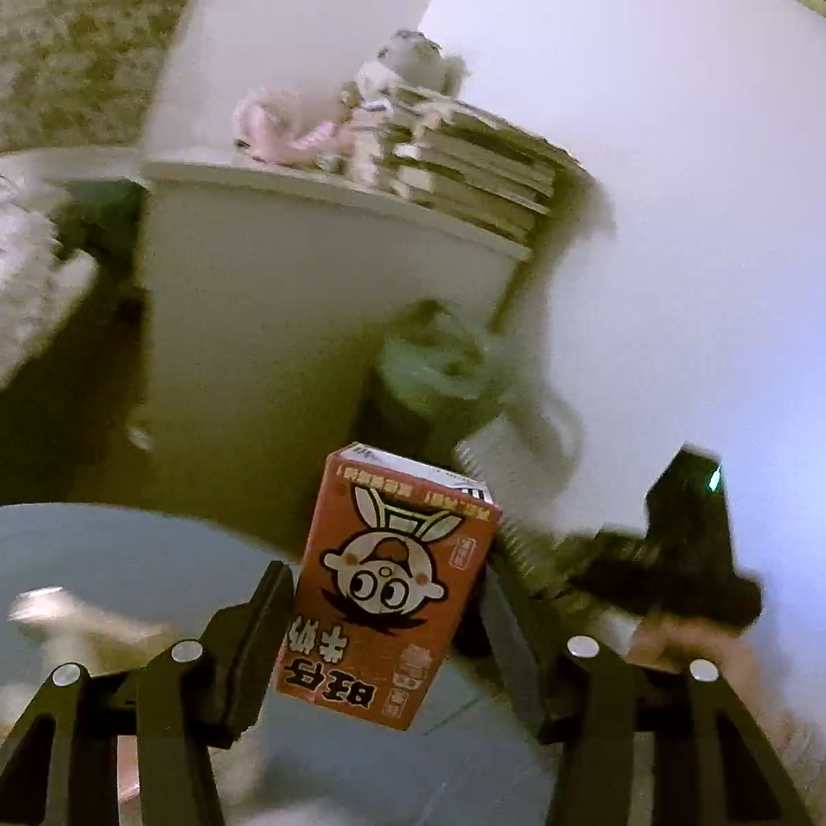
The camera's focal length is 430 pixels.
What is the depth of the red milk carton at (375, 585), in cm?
11.1
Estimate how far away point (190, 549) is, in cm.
25.9
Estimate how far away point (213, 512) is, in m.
0.818
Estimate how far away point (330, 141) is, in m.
0.690
